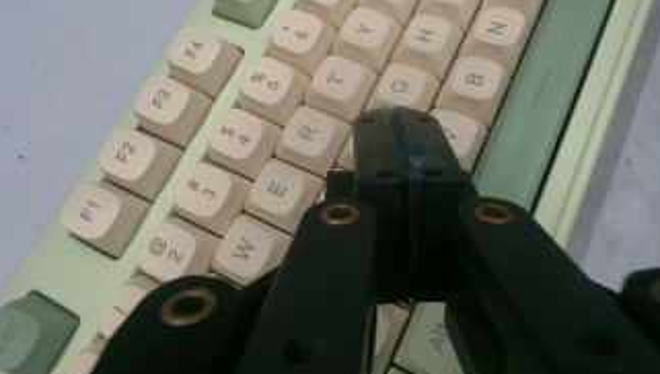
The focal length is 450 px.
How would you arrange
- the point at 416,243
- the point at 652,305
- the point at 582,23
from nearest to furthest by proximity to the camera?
the point at 652,305 → the point at 416,243 → the point at 582,23

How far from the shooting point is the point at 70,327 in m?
0.132

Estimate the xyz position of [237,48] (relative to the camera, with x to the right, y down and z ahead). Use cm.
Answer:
(-3.1, -4.7, 15.1)

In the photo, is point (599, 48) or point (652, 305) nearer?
point (652, 305)

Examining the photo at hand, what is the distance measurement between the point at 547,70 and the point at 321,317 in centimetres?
10.2

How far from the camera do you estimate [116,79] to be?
20.1 cm

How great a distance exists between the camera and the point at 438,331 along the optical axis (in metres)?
0.107

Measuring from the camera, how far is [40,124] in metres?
0.203

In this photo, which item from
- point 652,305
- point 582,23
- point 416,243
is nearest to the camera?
point 652,305

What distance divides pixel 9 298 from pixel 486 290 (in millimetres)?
140

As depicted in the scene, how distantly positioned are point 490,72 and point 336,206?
0.072 m

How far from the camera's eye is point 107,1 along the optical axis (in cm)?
21.9

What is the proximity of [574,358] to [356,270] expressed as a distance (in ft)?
0.098

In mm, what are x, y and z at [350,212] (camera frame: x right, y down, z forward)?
(4, 4, 79)

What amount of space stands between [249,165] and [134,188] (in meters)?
0.036

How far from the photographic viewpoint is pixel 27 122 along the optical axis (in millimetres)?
205

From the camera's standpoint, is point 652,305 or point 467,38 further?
point 467,38

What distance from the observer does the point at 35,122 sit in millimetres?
204

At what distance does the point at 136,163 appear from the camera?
0.444 ft

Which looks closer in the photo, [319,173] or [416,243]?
[416,243]

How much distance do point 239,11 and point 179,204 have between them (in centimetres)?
6.7

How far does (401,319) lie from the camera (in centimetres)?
11.2

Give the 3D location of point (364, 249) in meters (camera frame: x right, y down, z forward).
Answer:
(0.006, 0.010, 0.069)
